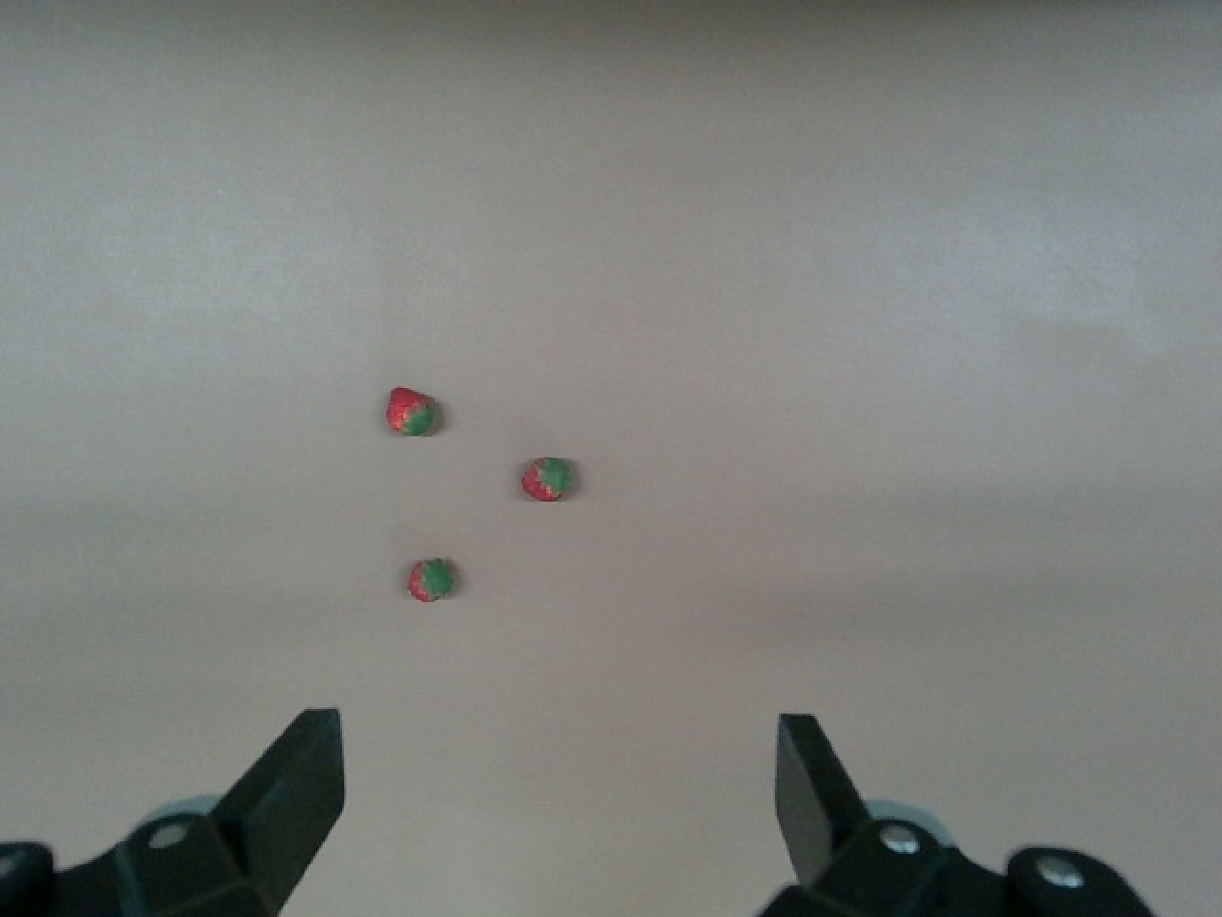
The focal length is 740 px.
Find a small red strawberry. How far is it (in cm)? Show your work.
Position in the image: (409, 409)
Opposite edges: (386, 411), (434, 411)
Size in pixels = 434 - 386 = 48 px
Actual size ≈ 3.3 cm
Depth = focal length · actual size / size in pixels = 740 · 3.3 / 48 = 50.9 cm
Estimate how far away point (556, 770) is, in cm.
58.2
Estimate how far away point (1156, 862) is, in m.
0.601
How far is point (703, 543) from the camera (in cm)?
56.0
